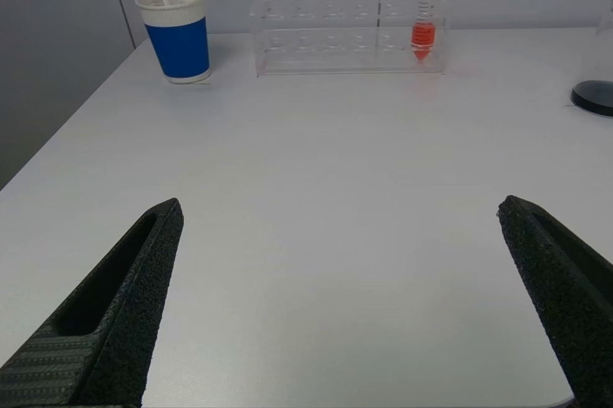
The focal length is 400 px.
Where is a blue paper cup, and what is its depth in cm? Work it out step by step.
Pixel: (177, 38)
Edge pixels: (151, 43), (207, 37)
Span in the image = sqrt((207 - 151)^2 + (43 - 37)^2) = 56 px
True span: about 6.5 cm
Distance from the camera = focal length * true span / span in the image = 400 * 6.5 / 56 = 46.4 cm
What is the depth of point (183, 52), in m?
0.475
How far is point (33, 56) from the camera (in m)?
0.690
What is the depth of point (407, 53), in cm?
50.6
